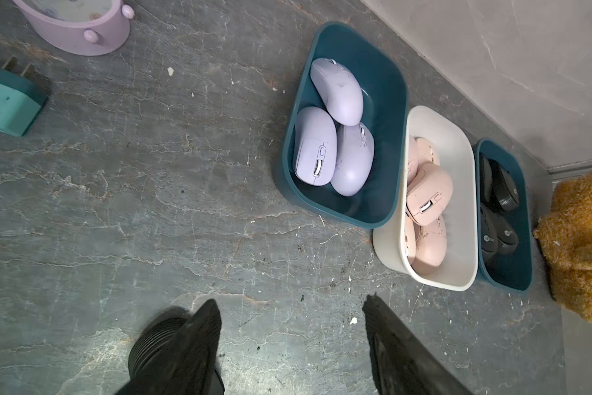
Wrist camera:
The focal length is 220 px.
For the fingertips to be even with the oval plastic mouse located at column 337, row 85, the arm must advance 270 mm.
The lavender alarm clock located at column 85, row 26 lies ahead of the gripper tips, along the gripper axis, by 186 mm.
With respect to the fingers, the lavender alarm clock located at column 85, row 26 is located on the left.
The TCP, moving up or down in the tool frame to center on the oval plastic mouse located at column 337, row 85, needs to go 69 mm up.
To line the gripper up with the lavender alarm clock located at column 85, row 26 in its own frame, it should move 196 mm left and 121 mm up.
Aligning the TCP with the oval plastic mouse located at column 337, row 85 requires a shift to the right.
